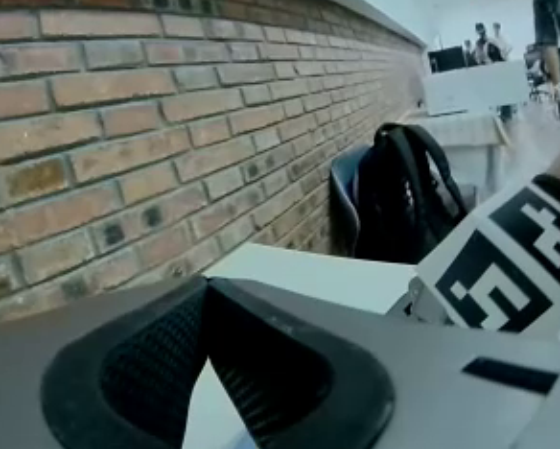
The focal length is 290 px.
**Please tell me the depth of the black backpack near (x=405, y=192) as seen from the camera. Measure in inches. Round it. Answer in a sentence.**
Looking through the camera, the black backpack near (x=405, y=192) is about 38 in away.

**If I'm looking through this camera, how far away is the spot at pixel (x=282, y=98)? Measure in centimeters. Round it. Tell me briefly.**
The depth of the spot at pixel (x=282, y=98) is 83 cm.

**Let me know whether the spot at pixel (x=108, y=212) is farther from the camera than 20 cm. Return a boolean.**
True

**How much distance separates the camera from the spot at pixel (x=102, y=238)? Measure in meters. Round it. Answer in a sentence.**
The spot at pixel (x=102, y=238) has a depth from the camera of 0.42 m.

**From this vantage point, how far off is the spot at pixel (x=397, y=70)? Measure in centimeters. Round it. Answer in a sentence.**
The camera sees the spot at pixel (x=397, y=70) at a depth of 232 cm.

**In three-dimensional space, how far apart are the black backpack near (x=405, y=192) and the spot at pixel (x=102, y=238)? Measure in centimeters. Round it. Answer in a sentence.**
The direct distance between the black backpack near (x=405, y=192) and the spot at pixel (x=102, y=238) works out to 90 cm.

